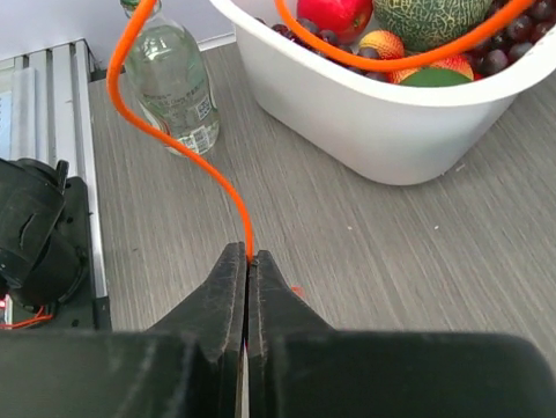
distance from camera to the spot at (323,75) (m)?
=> 0.297 m
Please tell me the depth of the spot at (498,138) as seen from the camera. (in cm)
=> 42.9 cm
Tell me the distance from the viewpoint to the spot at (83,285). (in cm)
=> 37.9 cm
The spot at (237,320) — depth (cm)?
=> 8.7 cm
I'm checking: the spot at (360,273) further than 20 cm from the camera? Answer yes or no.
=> yes
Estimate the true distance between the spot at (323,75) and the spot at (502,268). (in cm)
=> 21.3 cm
